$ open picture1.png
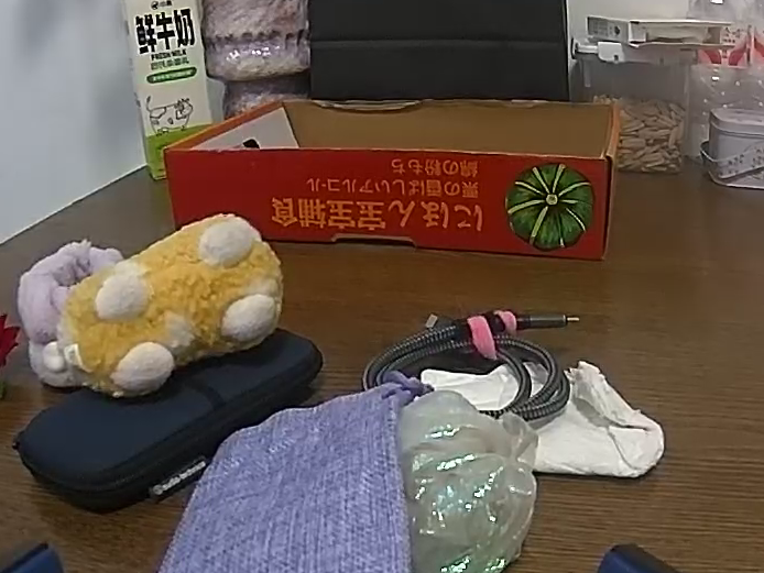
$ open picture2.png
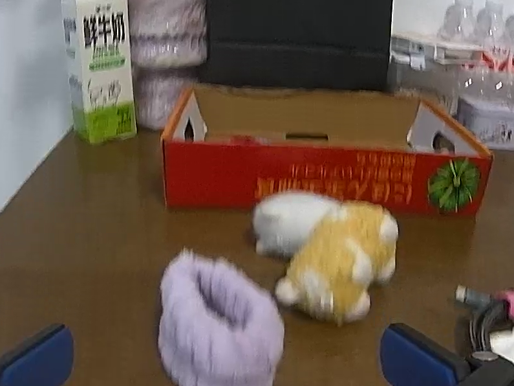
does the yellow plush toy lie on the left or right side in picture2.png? right
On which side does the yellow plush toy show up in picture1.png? left
